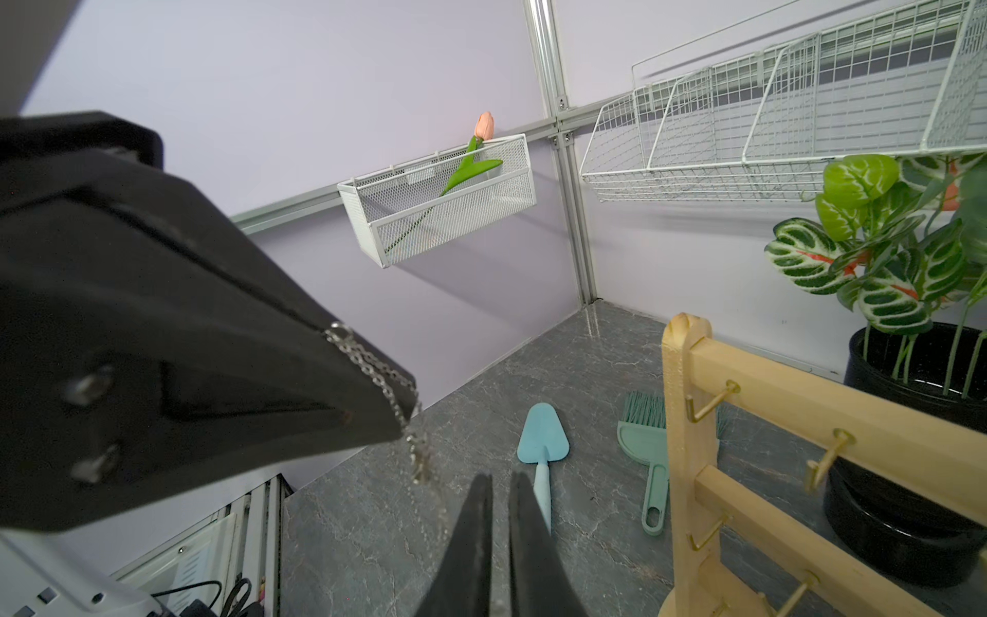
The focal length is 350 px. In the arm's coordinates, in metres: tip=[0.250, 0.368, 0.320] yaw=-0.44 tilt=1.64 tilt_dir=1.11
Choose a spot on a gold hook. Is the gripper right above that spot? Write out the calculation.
Gold hook: pixel (814, 476)
Going straight down, the gripper lands: below the image
Gap right in the image: about 0.101 m
Gap up in the image: about 0.020 m
Image right, in the arm's axes = (cos(yaw), sin(yaw)) = (cos(-0.44), sin(-0.44)) = (0.905, -0.426)
Image up, in the arm's axes = (-sin(yaw), cos(yaw)) = (0.426, 0.905)
Move = gap right * image right + gap up * image up = 0.101 * (0.905, -0.426) + 0.020 * (0.426, 0.905) = (0.100, -0.025) m
New position = tip + move = (0.250, 0.368) + (0.100, -0.025) = (0.350, 0.343) m
Distance to move = sqrt(0.100^2 + (-0.025)^2) = 0.103 m
Lined up (within 0.02 m)? 0.103 >= 0.02, so no
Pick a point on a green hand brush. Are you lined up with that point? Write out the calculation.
Green hand brush: pixel (642, 438)
Going straight down, the gripper lands: below the image
Gap right in the image: about 0.117 m
Gap up in the image: about 0.289 m
Image right, in the arm's axes = (cos(yaw), sin(yaw)) = (cos(-0.44), sin(-0.44)) = (0.905, -0.426)
Image up, in the arm's axes = (-sin(yaw), cos(yaw)) = (0.426, 0.905)
Move = gap right * image right + gap up * image up = 0.117 * (0.905, -0.426) + 0.289 * (0.426, 0.905) = (0.229, 0.212) m
New position = tip + move = (0.250, 0.368) + (0.229, 0.212) = (0.479, 0.580) m
Distance to move = sqrt(0.229^2 + 0.212^2) = 0.312 m
Lined up (within 0.02 m)? 0.312 >= 0.02, so no
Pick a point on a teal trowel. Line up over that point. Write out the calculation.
Teal trowel: pixel (543, 446)
Going straight down, the gripper lands: below the image
Gap right in the image: about -0.015 m
Gap up in the image: about 0.306 m
Image right, in the arm's axes = (cos(yaw), sin(yaw)) = (cos(-0.44), sin(-0.44)) = (0.905, -0.426)
Image up, in the arm's axes = (-sin(yaw), cos(yaw)) = (0.426, 0.905)
Move = gap right * image right + gap up * image up = -0.015 * (0.905, -0.426) + 0.306 * (0.426, 0.905) = (0.117, 0.283) m
New position = tip + move = (0.250, 0.368) + (0.117, 0.283) = (0.367, 0.651) m
Distance to move = sqrt(0.117^2 + 0.283^2) = 0.306 m
Already lined up (within 0.02 m)? 0.306 >= 0.02, so no
